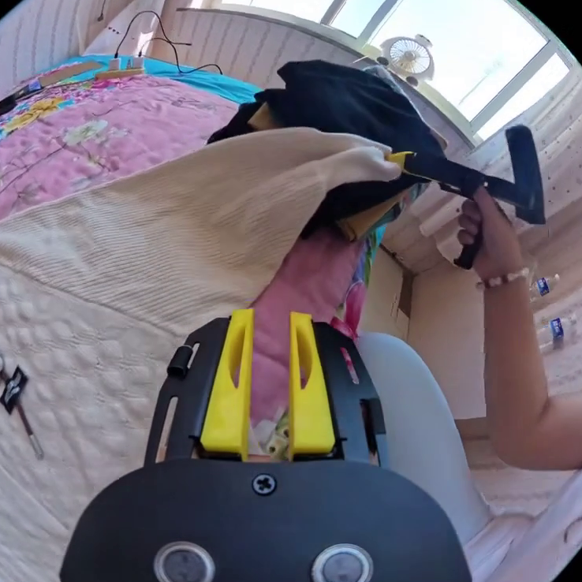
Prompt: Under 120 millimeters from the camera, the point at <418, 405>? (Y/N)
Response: N

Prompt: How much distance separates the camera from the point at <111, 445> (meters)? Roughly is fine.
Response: Close to 0.12 meters.

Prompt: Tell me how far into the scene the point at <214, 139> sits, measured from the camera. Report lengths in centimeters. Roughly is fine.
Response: Estimated at 29 centimeters.

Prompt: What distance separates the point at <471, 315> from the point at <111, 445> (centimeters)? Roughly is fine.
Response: Straight line: 139 centimeters.

